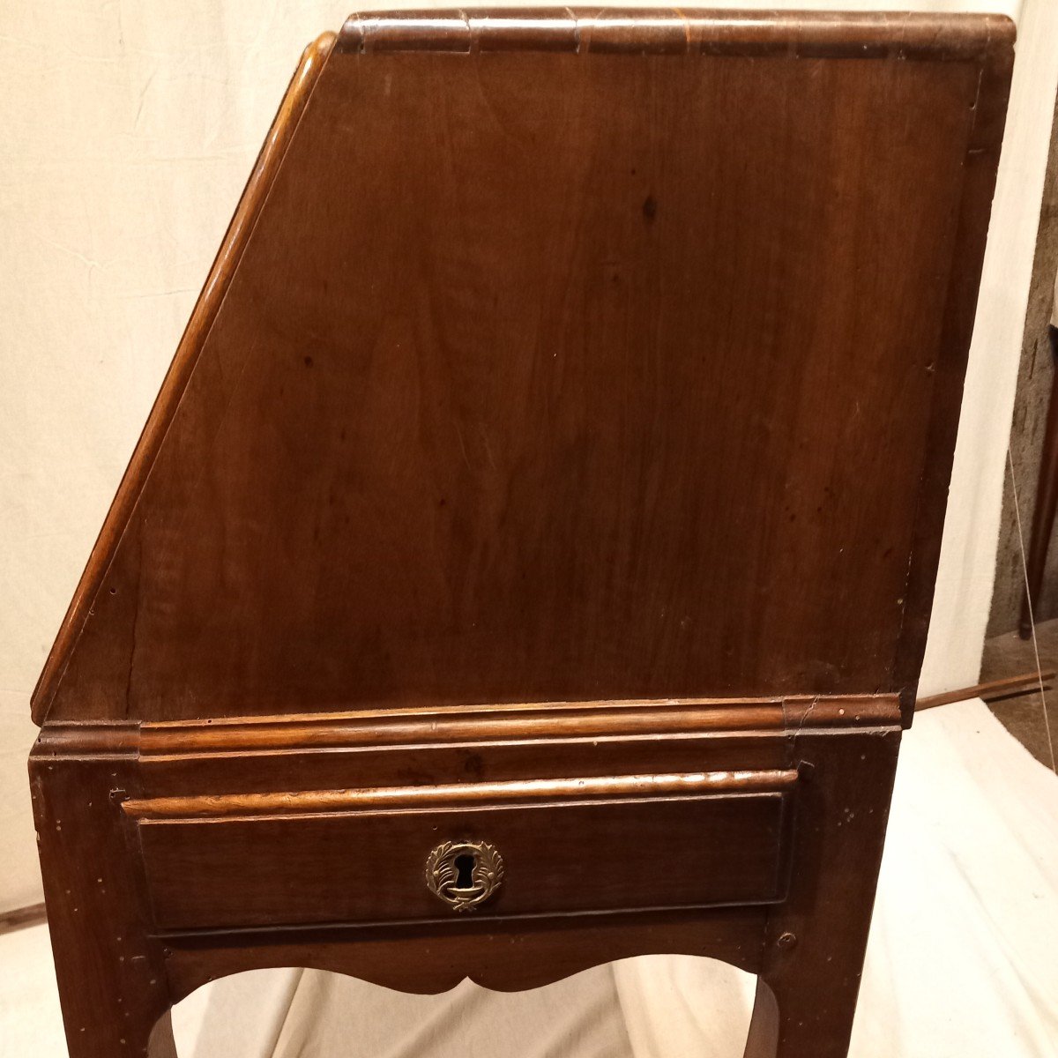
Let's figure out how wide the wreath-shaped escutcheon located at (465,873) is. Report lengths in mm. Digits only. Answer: 42
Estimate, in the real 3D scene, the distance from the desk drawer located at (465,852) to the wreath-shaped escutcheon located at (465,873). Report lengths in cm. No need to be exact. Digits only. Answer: 2
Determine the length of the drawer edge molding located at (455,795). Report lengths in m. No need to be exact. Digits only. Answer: 0.36
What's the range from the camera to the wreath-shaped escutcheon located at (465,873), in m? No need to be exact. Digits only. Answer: 0.96
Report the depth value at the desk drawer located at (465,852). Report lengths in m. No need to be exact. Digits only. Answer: 0.94
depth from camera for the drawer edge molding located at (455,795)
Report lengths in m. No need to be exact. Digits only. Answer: 0.94
